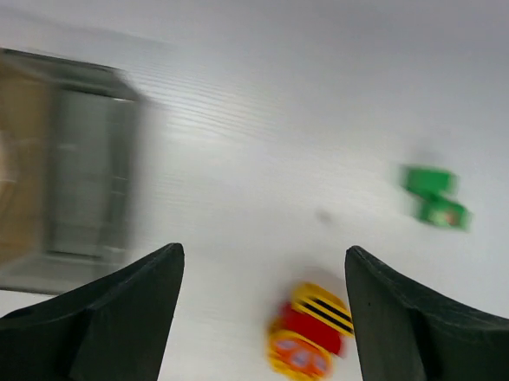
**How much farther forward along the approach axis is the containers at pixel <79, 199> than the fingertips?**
4.3 in

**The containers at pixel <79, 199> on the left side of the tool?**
yep

